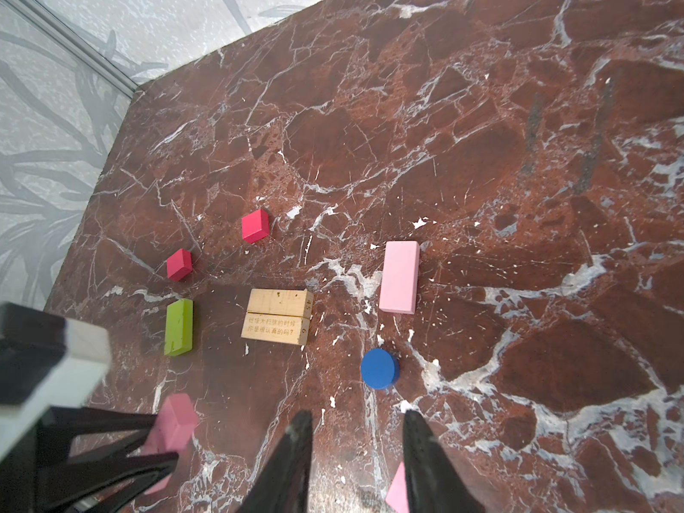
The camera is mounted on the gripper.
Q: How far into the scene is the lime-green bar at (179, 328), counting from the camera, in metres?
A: Estimated at 0.362 m.
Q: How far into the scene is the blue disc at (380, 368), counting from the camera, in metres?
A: Estimated at 0.237 m.
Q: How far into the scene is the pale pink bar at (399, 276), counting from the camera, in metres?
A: Estimated at 0.256 m.
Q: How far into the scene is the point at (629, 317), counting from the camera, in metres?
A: Estimated at 0.188 m.
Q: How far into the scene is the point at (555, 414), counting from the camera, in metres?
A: Estimated at 0.190 m.
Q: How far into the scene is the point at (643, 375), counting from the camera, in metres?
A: Estimated at 0.176 m.
